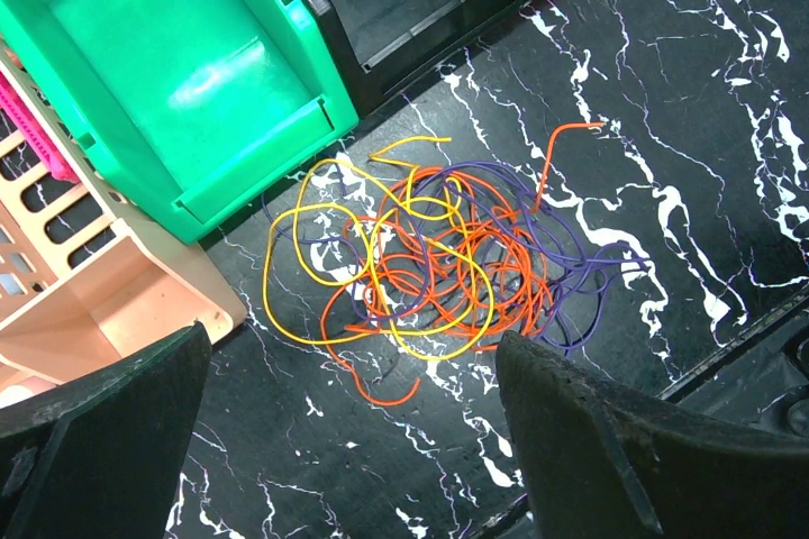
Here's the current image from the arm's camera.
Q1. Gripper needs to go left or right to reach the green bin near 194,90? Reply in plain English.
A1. To bring the tool in line with the green bin near 194,90, nudge it left.

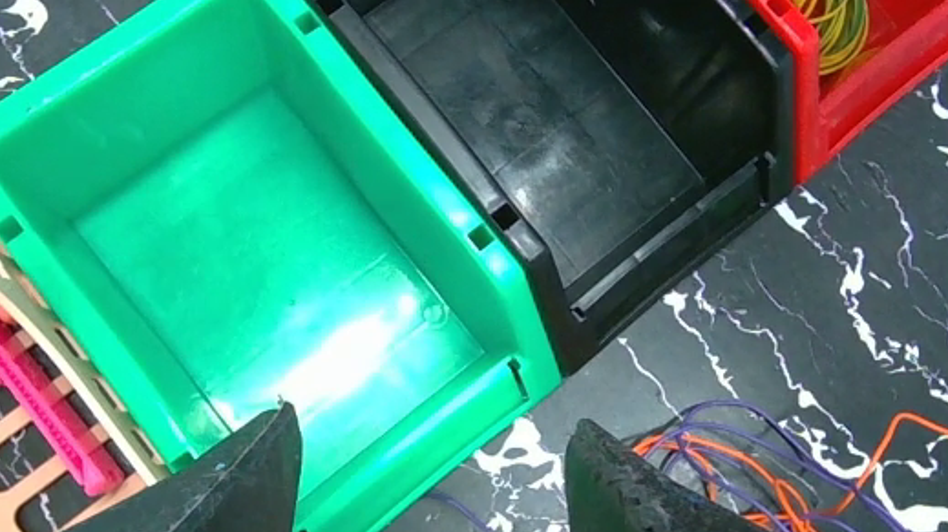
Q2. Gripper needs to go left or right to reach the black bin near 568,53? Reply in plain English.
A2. To bring the tool in line with the black bin near 568,53, nudge it right.

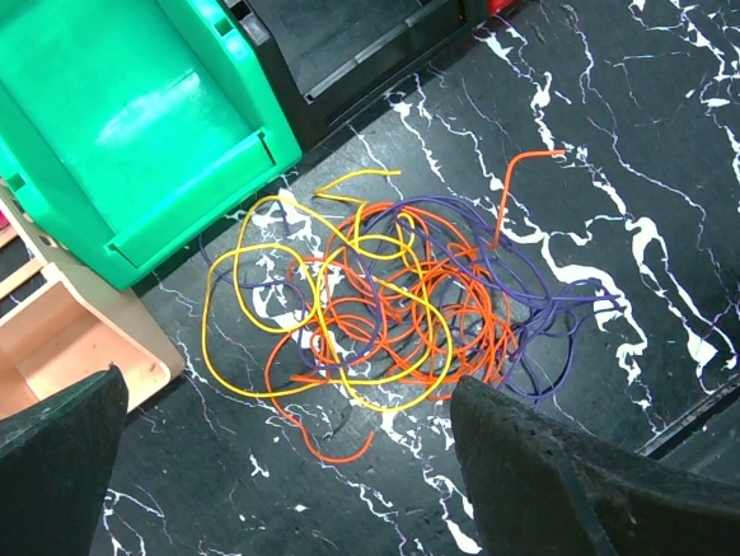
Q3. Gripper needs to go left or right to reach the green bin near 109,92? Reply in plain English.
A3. To bring the tool in line with the green bin near 109,92, nudge it left.

